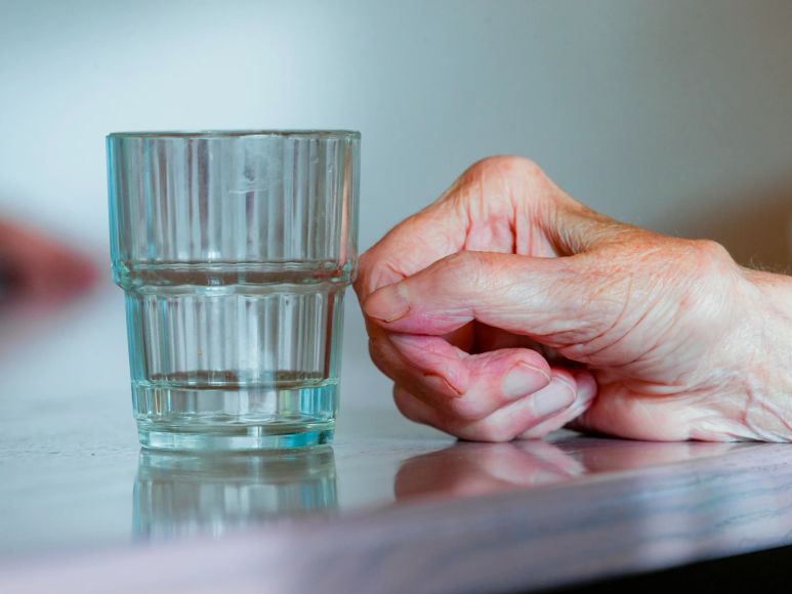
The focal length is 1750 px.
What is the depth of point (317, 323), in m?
0.527
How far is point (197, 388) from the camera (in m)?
0.510
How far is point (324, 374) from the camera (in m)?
0.526
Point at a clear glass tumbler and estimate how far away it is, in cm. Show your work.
Location: (233, 282)
Opposite edges: (233, 134), (233, 448)
Span in the image = 448 - 134 = 314 px
Physical span ≈ 9.2 cm
Distance from the camera = focal length × physical span / span in the image = 1750 × 9.2 / 314 = 51.3 cm
